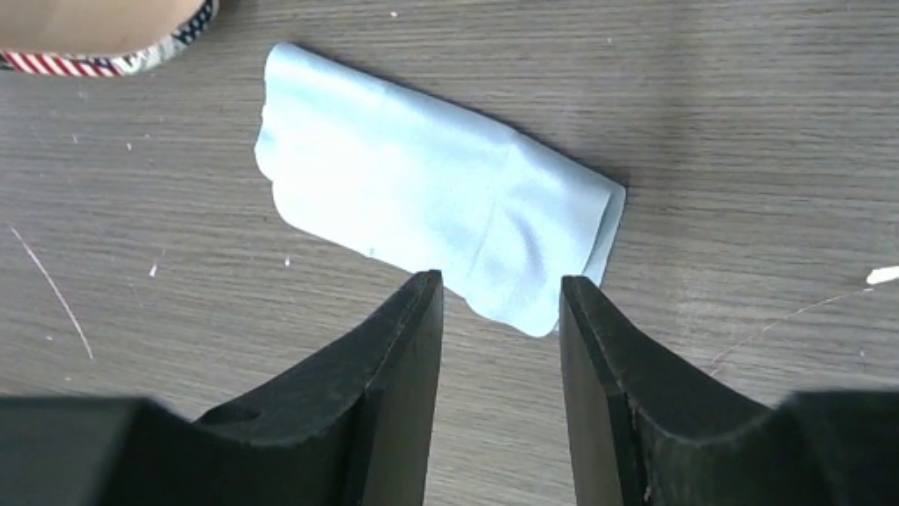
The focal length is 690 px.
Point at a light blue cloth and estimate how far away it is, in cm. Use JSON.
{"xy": [381, 168], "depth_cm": 25.7}
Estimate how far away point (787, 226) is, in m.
0.209
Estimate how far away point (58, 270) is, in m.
0.342
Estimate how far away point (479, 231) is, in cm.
24.6
